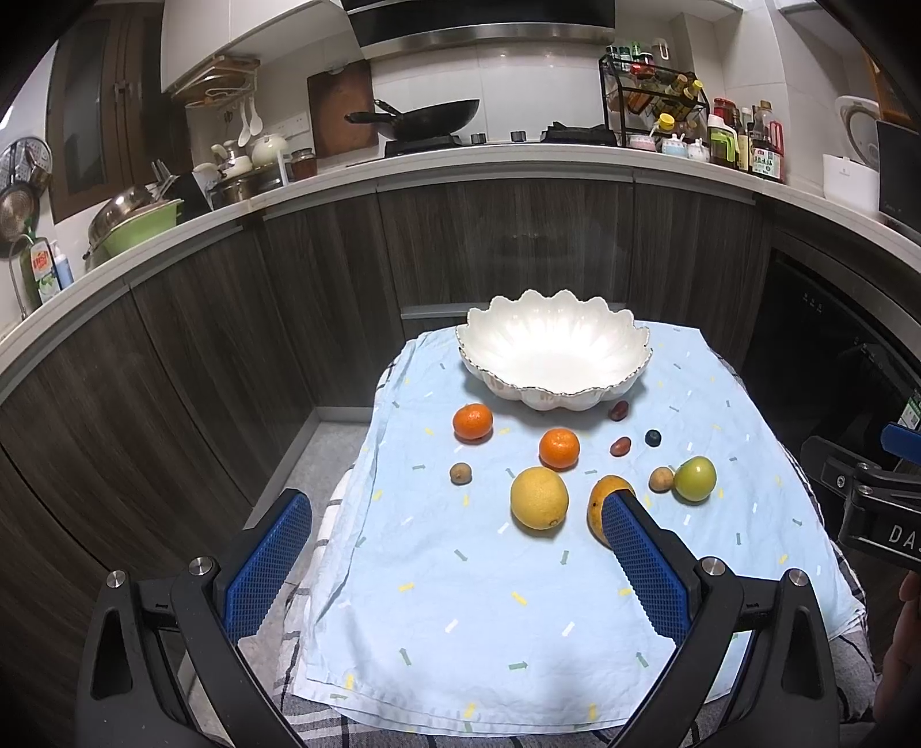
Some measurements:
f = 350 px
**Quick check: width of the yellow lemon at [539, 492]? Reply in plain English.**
About 5.2 centimetres.

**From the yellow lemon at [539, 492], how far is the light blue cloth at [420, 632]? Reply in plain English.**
I get 16.0 centimetres.

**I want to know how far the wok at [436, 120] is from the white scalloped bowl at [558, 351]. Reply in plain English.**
73.8 centimetres

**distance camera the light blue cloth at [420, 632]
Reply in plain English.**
Depth: 24.3 centimetres.

